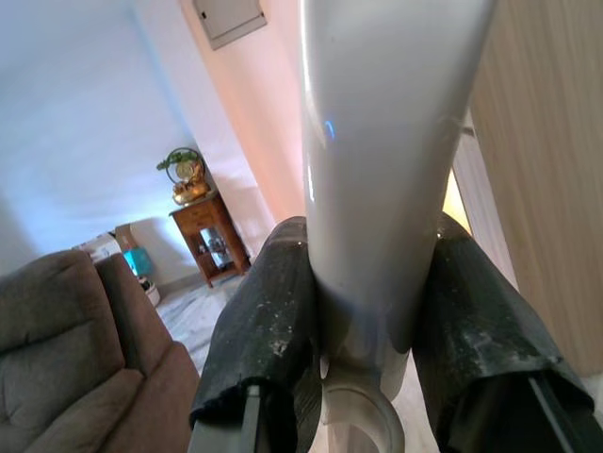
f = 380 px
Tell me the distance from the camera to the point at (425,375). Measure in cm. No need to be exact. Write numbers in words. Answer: six centimetres
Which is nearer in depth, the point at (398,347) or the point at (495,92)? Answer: the point at (398,347)
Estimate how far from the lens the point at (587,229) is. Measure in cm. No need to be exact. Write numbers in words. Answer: ninety-eight centimetres
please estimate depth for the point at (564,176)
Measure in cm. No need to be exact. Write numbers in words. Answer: ninety-four centimetres
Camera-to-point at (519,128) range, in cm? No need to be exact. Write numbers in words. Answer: ninety-one centimetres
